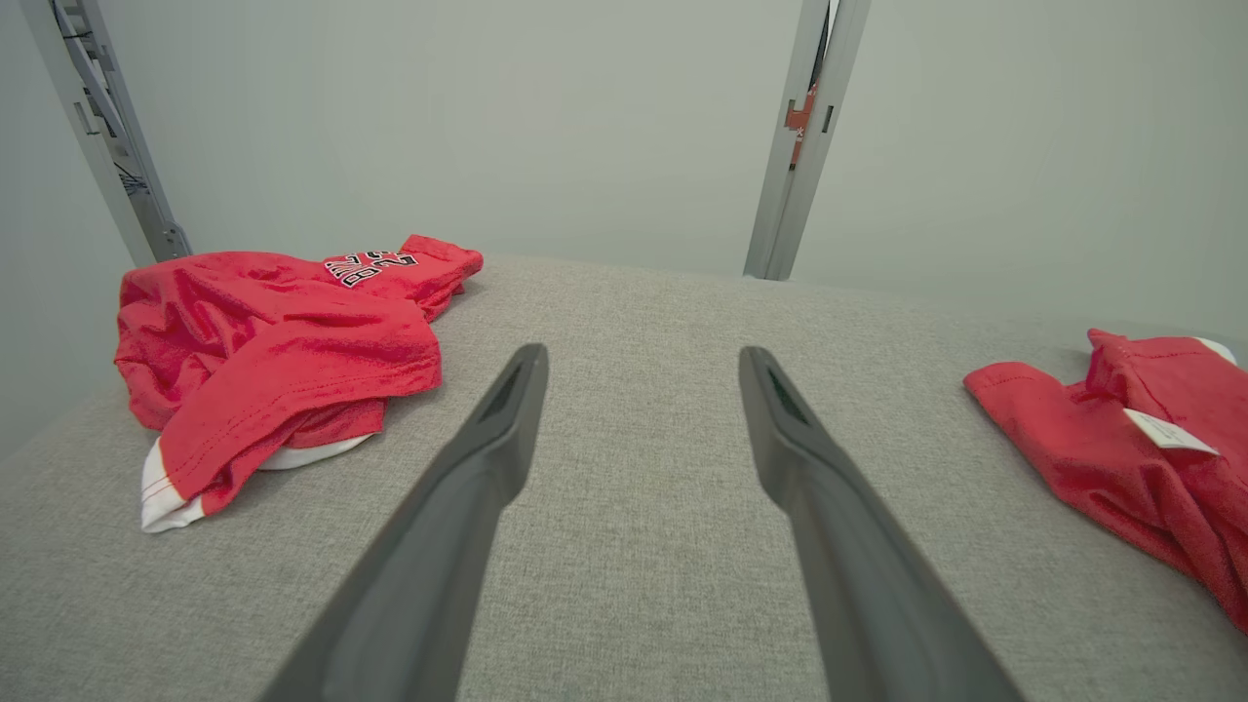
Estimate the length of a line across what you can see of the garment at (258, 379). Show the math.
Actual span ≈ 15.2 cm
Edge pixels: (131, 400), (439, 351)
Apparent span = sqrt((439 - 131)^2 + (400 - 351)^2) = 312 px
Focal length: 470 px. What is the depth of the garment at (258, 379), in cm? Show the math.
Distance from the camera = focal length * actual span / apparent span = 470 * 15.2 / 312 = 22.9 cm
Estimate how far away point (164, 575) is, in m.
0.179
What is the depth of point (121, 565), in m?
0.181
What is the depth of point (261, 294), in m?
0.273
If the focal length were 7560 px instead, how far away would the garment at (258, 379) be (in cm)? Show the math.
Distance from the camera = focal length * actual span / apparent span = 7560 * 15.2 / 312 = 368.3 cm
